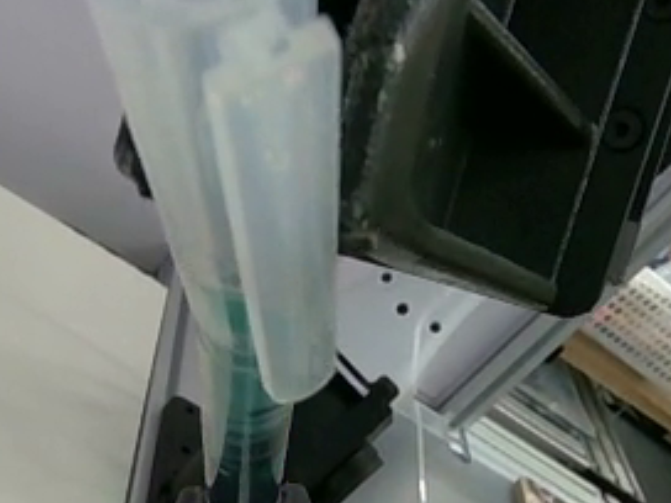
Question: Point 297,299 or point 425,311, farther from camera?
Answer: Point 425,311

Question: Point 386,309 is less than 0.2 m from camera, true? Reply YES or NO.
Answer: NO

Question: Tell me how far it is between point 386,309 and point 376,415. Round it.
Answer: 0.05 m

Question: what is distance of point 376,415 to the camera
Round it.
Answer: 0.46 m

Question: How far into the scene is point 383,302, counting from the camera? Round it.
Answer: 0.47 m

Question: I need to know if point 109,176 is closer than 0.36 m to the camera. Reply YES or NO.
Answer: NO

